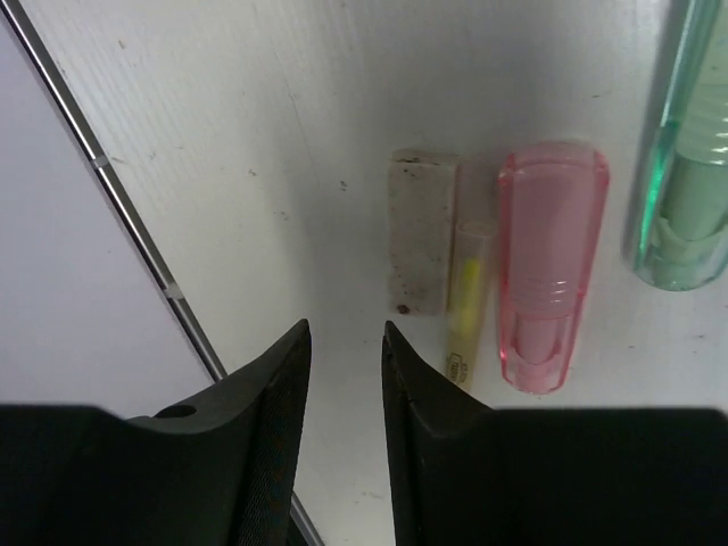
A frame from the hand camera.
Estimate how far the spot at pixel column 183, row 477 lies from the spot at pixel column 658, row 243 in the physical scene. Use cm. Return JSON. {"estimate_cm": 12.1}
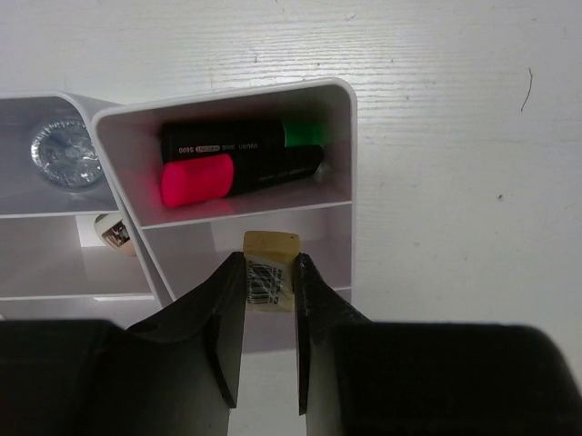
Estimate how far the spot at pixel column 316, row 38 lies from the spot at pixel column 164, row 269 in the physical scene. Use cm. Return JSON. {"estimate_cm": 18.0}
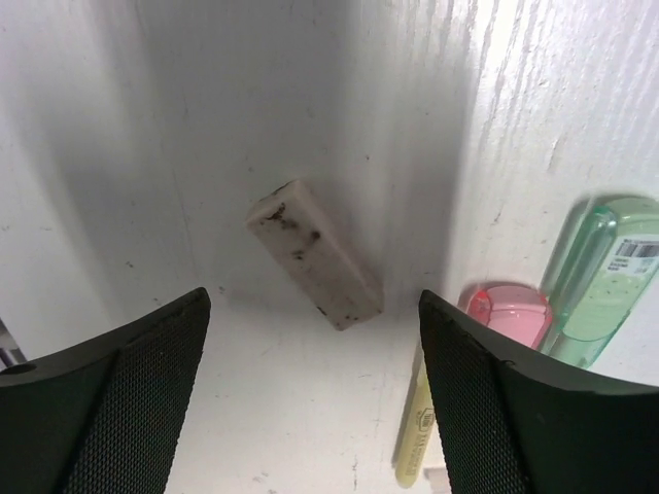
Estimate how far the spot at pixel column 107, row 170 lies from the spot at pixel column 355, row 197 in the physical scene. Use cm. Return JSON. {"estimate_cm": 7.9}
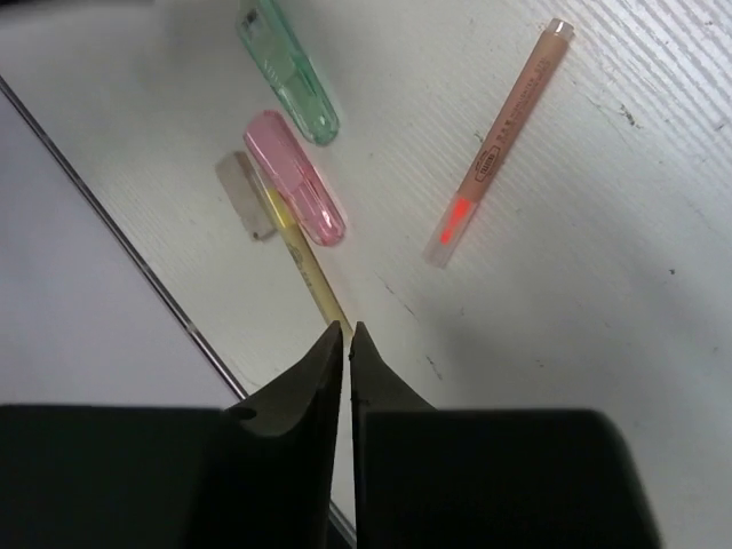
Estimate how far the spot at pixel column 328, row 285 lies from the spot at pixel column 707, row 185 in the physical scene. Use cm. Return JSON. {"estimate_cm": 19.2}
